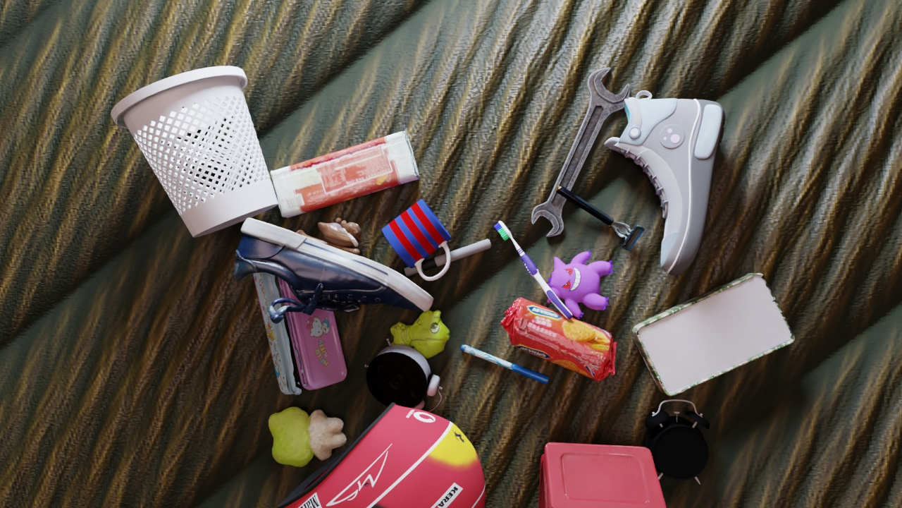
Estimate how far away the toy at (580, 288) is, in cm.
96.1
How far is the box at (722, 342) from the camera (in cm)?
94.8
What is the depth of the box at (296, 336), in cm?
100.5
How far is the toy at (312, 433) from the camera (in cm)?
99.4
